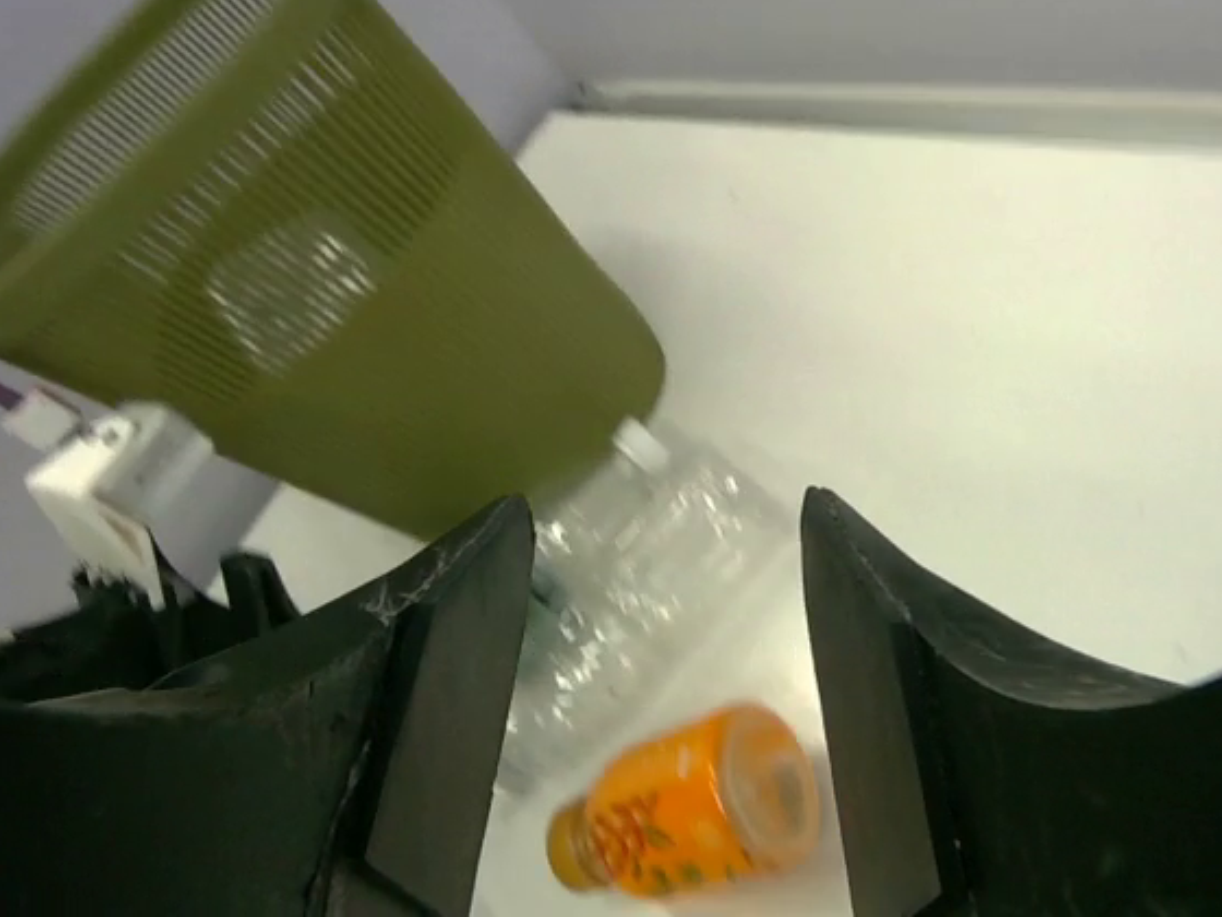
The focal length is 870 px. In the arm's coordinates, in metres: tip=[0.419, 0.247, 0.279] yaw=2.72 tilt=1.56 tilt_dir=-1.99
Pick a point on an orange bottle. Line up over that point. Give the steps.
Orange bottle: at (703, 806)
Going straight down, the gripper lands at: (1016, 821)
Offset right in the image ≈ -0.094 m
Offset up in the image ≈ 0.003 m
Image right, in the arm's axes = (cos(yaw), sin(yaw)) = (cos(2.72), sin(2.72)) = (-0.912, 0.409)
Image up, in the arm's axes = (-sin(yaw), cos(yaw)) = (-0.409, -0.912)
Move = offset right * image right + offset up * image up = -0.094 * (-0.912, 0.409) + 0.003 * (-0.409, -0.912) = (0.085, -0.041) m
Goal = tip + move = (0.419, 0.247) + (0.085, -0.041) = (0.504, 0.206) m
Length of the move = sqrt(0.085^2 + (-0.041)^2) = 0.094 m
Lined up to begin with (within 0.02 m)? 0.094 >= 0.02, so no
